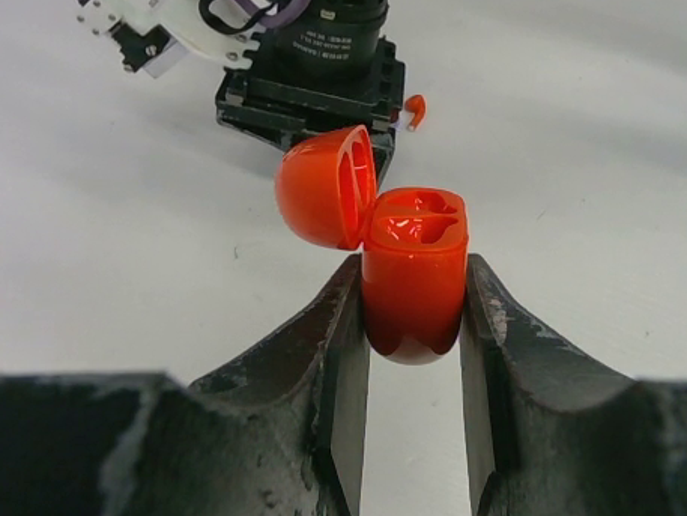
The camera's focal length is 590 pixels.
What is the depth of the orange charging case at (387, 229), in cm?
11.4
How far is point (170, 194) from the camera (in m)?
0.406
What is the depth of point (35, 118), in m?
0.440
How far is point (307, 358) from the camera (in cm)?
8.4
